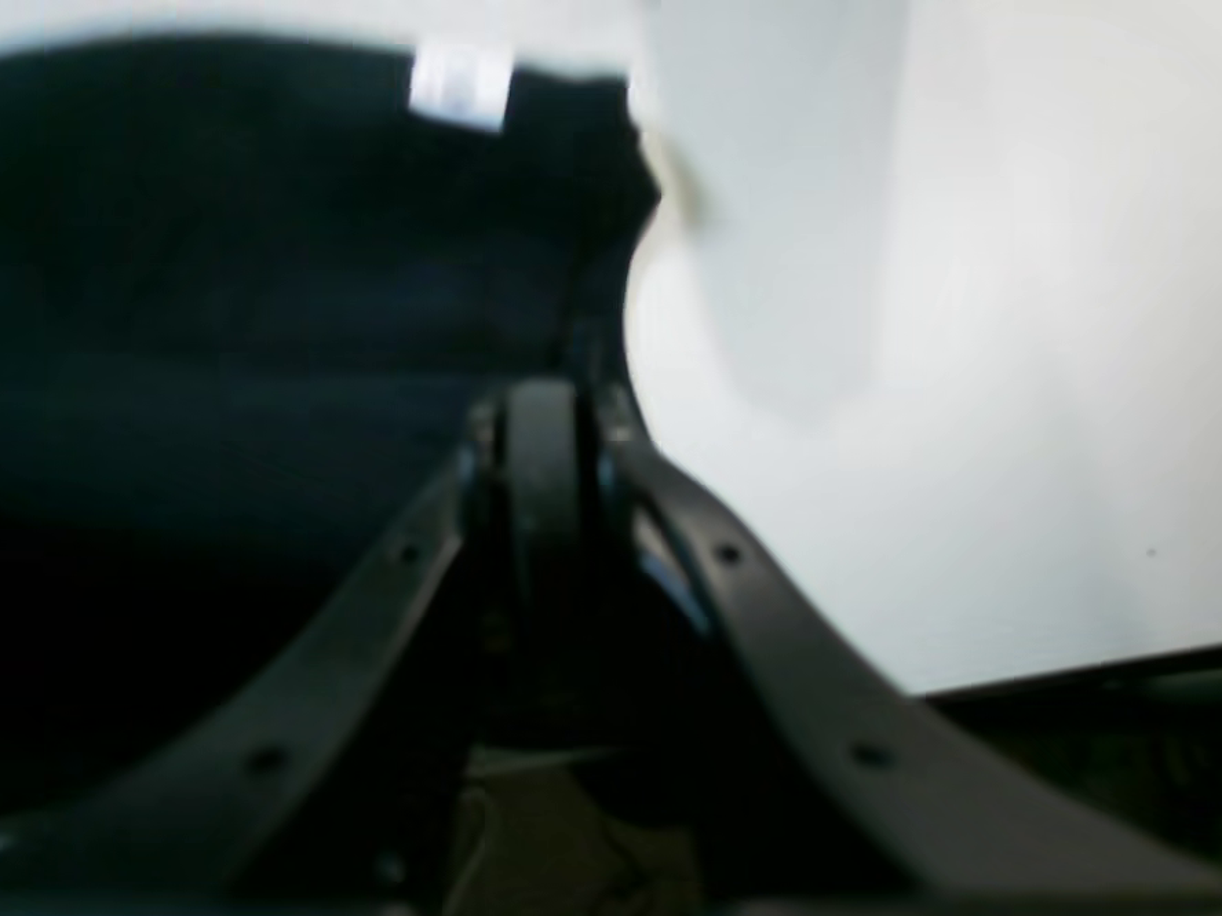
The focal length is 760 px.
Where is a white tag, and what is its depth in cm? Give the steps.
Position in the image: (462, 84)
Opposite edges: (409, 75), (509, 92)
Span in the image = sqrt((509 - 409)^2 + (92 - 75)^2) = 101 px
True span ≈ 3.5 cm
Depth = focal length * true span / span in the image = 760 * 3.5 / 101 = 26.3 cm
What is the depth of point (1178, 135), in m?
0.341
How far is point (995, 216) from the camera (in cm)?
30.9
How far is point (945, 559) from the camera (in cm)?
25.5
